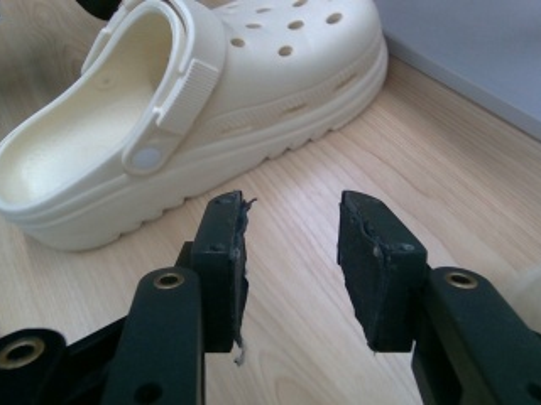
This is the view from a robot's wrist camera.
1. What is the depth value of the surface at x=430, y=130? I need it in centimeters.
Roughly 24 centimeters.
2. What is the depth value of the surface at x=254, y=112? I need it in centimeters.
Roughly 21 centimeters.
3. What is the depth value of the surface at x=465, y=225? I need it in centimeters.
Roughly 21 centimeters.
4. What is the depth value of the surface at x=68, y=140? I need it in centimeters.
Roughly 23 centimeters.
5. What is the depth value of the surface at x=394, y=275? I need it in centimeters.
Roughly 8 centimeters.
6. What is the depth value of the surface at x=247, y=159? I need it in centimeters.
Roughly 23 centimeters.
